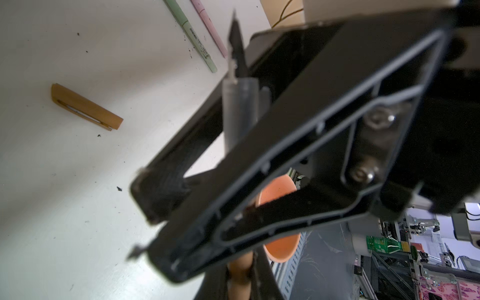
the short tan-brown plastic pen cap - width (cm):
2
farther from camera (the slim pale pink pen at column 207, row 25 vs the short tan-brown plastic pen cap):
slim pale pink pen
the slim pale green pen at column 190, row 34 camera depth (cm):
27
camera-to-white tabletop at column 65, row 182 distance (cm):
15
